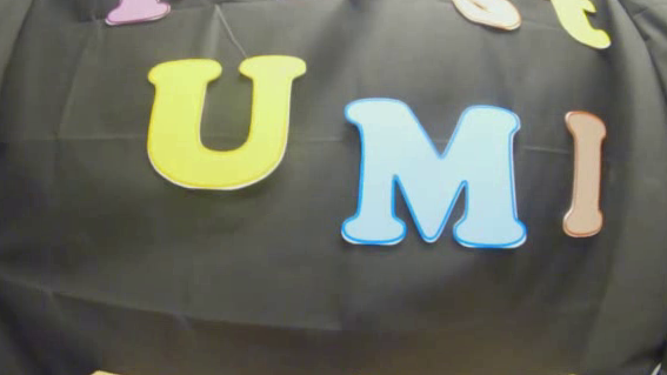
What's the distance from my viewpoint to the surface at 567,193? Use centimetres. roughly 79.9 cm
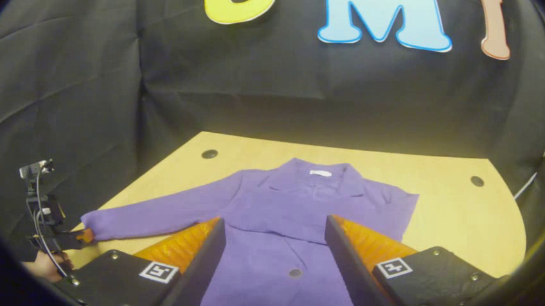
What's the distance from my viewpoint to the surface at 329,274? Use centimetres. roughly 24.7 cm
